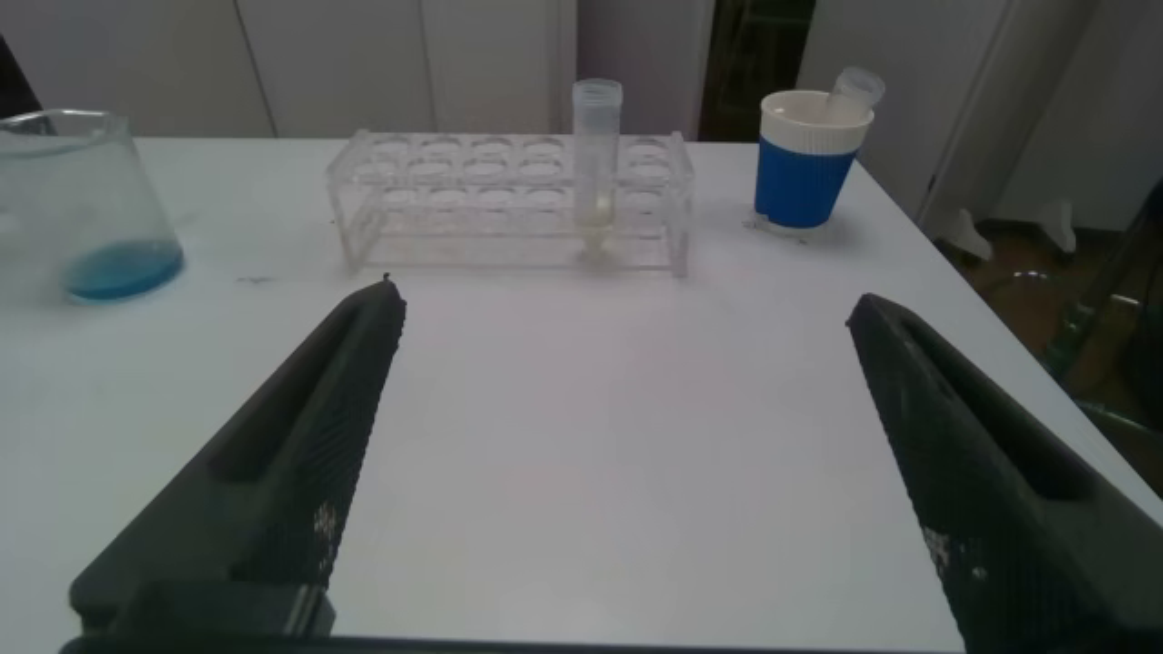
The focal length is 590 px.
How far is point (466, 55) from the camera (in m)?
1.194
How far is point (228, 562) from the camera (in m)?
0.063
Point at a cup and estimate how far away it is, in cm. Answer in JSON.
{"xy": [813, 128], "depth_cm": 39.6}
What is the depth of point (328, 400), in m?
0.086
